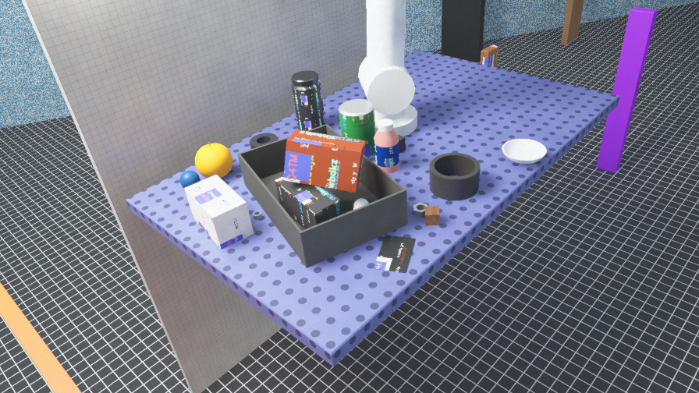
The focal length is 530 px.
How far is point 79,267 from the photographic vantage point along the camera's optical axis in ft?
6.805

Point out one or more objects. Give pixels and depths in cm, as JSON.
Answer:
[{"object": "ball", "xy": [189, 178], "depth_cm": 107.6}, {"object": "box", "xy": [324, 161], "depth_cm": 91.8}, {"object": "cube", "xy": [432, 215], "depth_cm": 92.6}]

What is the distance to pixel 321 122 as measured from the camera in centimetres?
123.9

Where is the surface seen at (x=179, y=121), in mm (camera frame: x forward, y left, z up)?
(1195, 381, 169)

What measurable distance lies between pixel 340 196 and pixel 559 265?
114.7cm

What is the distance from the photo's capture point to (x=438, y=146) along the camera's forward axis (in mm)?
1159

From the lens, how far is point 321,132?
1123mm

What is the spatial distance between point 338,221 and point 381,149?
25.1cm

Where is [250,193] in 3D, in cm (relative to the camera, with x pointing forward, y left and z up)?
(107.1, 19.8, 0.5)

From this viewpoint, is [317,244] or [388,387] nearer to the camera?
[317,244]

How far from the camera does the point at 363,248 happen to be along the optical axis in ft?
2.974

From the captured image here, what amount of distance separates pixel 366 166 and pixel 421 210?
138 millimetres

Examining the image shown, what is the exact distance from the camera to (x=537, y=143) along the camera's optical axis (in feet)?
3.593

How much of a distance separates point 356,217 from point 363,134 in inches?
10.95

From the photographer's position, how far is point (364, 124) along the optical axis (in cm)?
109.2

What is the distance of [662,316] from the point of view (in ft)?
5.401

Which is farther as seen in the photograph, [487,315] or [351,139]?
[487,315]

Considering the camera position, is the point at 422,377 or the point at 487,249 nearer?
the point at 422,377
